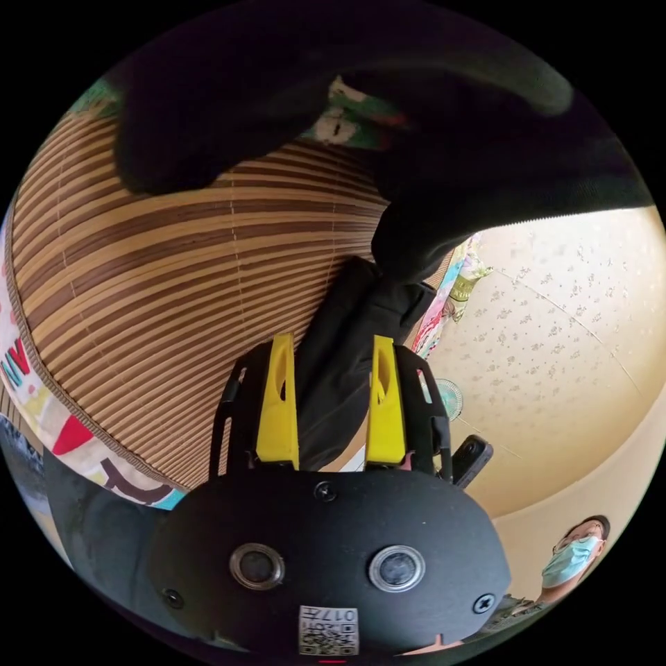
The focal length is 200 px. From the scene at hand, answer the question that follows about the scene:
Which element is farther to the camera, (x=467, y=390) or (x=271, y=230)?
(x=467, y=390)

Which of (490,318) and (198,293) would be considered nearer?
(198,293)

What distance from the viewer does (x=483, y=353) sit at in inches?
43.54

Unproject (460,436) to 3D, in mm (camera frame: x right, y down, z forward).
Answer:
(1139, 877, 1445)

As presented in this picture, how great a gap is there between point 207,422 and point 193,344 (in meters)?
0.093

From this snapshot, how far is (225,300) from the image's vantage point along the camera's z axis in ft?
0.409

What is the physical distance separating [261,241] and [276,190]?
0.037 meters

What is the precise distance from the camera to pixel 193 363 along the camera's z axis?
127 millimetres

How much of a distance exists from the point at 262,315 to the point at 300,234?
0.073 m

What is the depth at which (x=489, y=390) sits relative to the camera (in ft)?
3.758

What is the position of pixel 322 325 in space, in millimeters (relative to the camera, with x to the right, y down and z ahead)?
(-12, -15, 203)

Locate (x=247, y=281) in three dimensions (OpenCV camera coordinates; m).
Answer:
(-0.063, -0.042, 0.131)

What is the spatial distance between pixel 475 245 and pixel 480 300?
0.355 meters

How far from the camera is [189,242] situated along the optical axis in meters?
0.086

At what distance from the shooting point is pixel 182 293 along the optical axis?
97 millimetres

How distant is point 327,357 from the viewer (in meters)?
0.216

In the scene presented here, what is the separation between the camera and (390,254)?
139 millimetres

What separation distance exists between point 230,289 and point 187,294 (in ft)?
0.101

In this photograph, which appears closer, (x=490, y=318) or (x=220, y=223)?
(x=220, y=223)

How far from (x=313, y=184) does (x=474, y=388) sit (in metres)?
1.602

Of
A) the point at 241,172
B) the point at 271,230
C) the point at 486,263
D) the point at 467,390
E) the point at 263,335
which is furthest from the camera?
the point at 467,390

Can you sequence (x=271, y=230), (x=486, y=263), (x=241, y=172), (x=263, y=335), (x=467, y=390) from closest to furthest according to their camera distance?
(x=241, y=172) → (x=271, y=230) → (x=263, y=335) → (x=486, y=263) → (x=467, y=390)

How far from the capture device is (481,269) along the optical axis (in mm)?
830
